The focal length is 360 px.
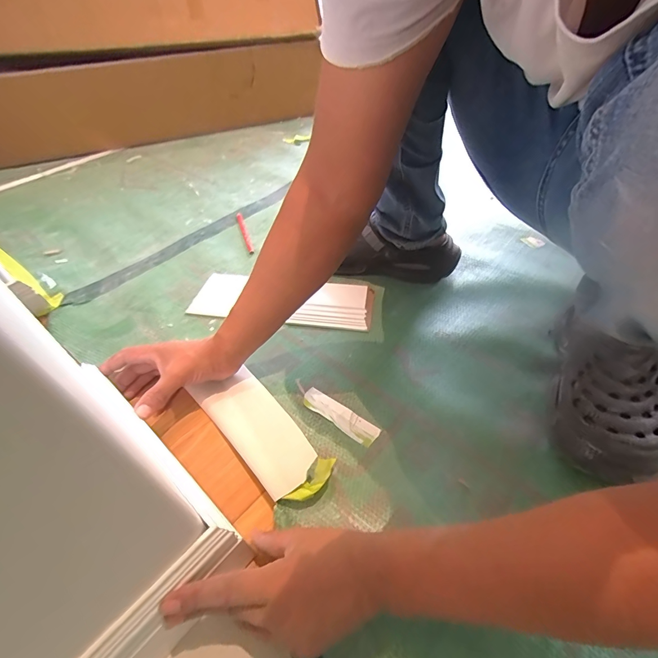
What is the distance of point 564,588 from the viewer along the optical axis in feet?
0.68

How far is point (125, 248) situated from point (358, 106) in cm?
62.8

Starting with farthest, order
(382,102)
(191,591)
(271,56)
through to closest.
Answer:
(271,56)
(382,102)
(191,591)

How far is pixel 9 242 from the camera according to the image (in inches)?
30.31

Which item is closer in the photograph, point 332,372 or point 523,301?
point 332,372

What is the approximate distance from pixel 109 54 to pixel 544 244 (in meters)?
1.13

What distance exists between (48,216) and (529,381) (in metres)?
1.04

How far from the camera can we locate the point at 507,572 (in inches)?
8.91

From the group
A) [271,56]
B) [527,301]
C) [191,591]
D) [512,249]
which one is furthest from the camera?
[271,56]

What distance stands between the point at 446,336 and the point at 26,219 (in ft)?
3.15

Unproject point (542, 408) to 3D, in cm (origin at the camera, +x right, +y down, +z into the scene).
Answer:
(27.1, 10.1, 45.3)

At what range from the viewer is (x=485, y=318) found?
57.2cm

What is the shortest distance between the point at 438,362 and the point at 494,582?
311 millimetres

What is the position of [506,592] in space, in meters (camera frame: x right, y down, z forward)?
(0.113, 0.168, 0.226)

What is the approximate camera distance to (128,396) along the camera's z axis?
1.592ft

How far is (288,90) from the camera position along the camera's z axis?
130.0 centimetres

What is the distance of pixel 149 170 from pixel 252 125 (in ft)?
1.43

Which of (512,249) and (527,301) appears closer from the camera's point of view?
(527,301)

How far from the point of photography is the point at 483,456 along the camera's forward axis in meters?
0.42

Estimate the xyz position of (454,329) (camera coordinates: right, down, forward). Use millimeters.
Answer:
(198, 0, 562)

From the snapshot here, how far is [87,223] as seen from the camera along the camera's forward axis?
0.80 m

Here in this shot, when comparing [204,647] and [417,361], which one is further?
[417,361]

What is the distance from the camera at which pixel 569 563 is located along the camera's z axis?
21.0 cm
